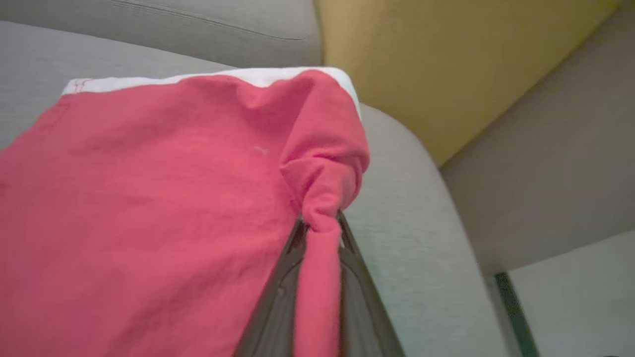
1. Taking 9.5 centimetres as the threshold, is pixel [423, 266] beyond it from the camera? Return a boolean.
True
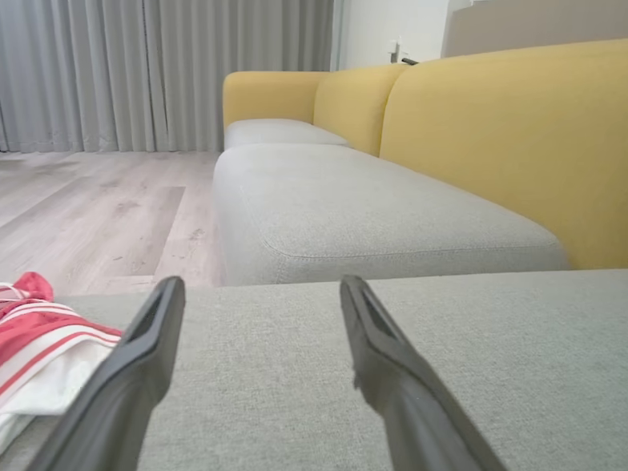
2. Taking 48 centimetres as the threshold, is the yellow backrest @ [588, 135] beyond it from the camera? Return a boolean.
True
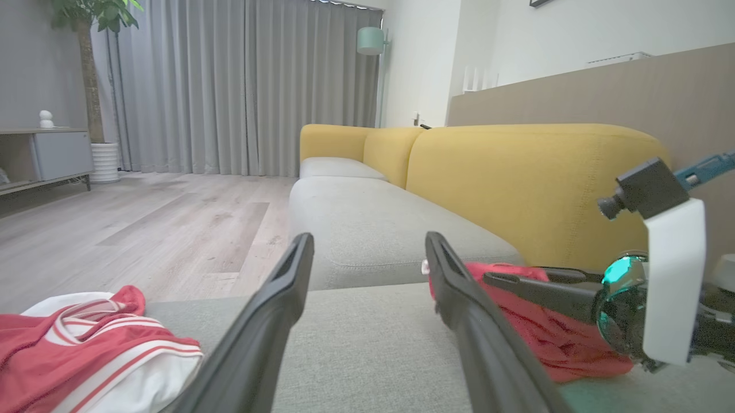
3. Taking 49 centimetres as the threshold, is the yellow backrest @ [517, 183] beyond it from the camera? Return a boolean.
True
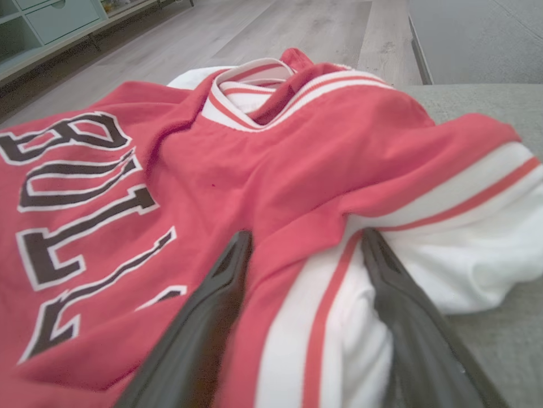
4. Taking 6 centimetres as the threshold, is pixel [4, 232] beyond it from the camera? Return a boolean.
True
